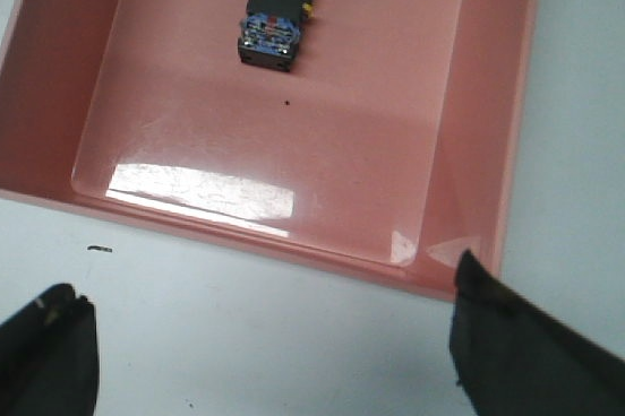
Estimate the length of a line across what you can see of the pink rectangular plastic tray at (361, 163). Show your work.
Real size ≈ 23.5 cm
Edges: (6, 38), (520, 107)
Size in pixels = √((520 - 6)² + (107 - 38)²) = 519 px
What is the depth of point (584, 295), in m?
0.337
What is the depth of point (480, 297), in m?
0.101
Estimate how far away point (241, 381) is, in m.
0.332
